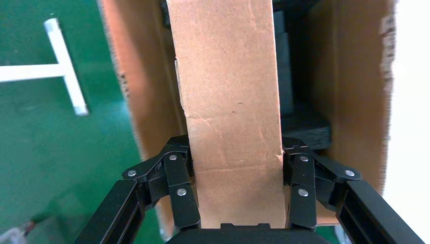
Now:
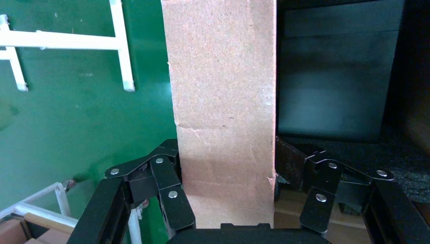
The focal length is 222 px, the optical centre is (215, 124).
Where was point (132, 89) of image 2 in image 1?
[86, 112]
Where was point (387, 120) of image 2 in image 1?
[302, 100]
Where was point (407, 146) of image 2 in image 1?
[313, 116]
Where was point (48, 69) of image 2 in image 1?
out of view
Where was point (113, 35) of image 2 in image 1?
[56, 61]
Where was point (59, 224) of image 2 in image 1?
out of view
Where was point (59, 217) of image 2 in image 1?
out of view
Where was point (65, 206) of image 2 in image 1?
out of view
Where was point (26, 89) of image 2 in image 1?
out of view
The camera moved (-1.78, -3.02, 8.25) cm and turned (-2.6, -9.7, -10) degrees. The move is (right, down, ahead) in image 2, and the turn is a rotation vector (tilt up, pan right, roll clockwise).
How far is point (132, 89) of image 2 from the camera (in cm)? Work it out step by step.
Match in image 1: (86, 112)
Lens distortion: small
Corrected for the turn = (86, 112) rotated by (2.6, 9.7, 10) degrees = (136, 86)
Shift in x = 136 − 132 = 4 px, too small to triangulate
Depth ≈ 125.9 cm
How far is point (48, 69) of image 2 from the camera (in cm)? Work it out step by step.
Match in image 1: out of view, so can't triangulate
Depth ≈ 145.5 cm
